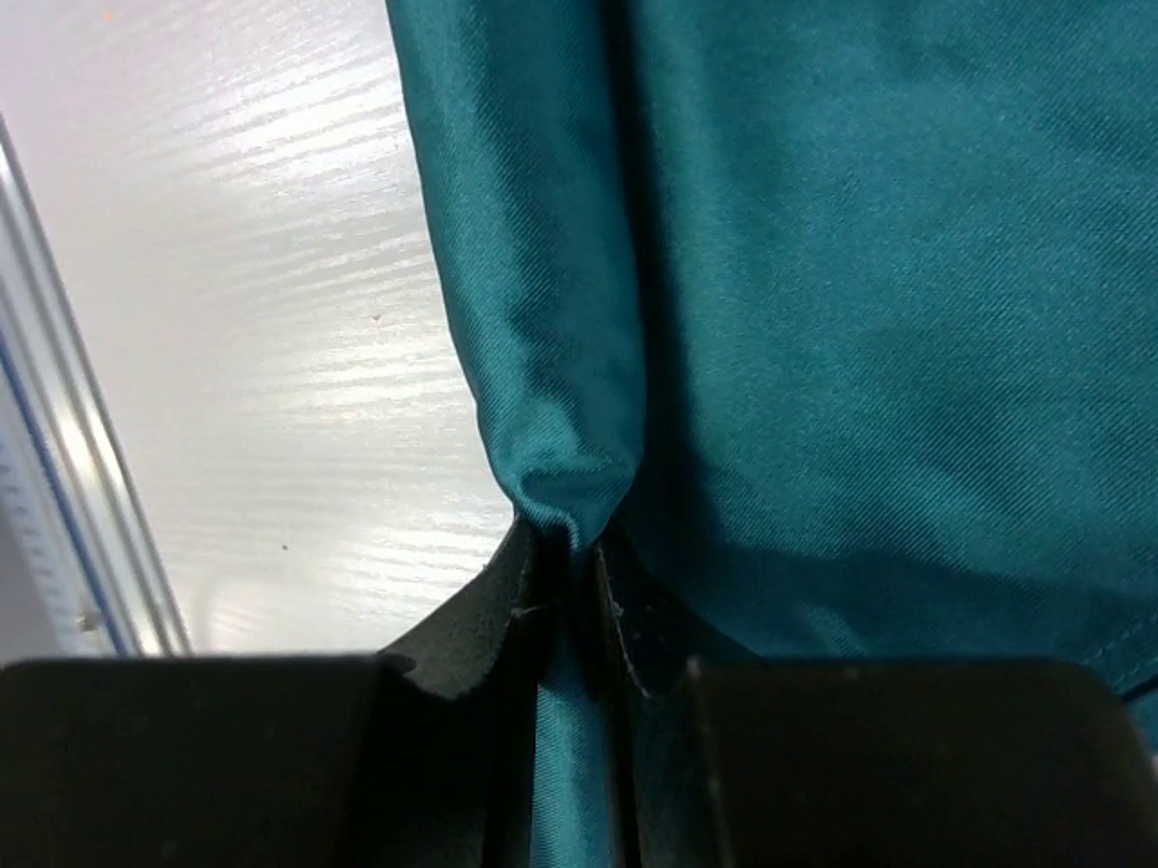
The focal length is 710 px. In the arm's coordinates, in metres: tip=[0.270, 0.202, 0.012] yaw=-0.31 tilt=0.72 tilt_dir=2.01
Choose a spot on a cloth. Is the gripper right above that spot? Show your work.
Cloth: pixel (798, 270)
Spot straight below the gripper: (587, 518)
Offset right in the picture ≈ 0.041 m
Offset up in the picture ≈ 0.057 m
Picture right, in the arm's axes = (cos(yaw), sin(yaw)) = (cos(-0.31), sin(-0.31)) = (0.952, -0.305)
Picture up, in the arm's axes = (-sin(yaw), cos(yaw)) = (0.305, 0.952)
Move = offset right · picture right + offset up · picture up = 0.041 · (0.952, -0.305) + 0.057 · (0.305, 0.952) = (0.056, 0.042) m
New position = tip + move = (0.270, 0.202) + (0.056, 0.042) = (0.326, 0.244) m
Distance to move = √(0.056² + 0.042²) = 0.070 m
Lined up (within 0.02 m)? 0.070 ≥ 0.02, so no
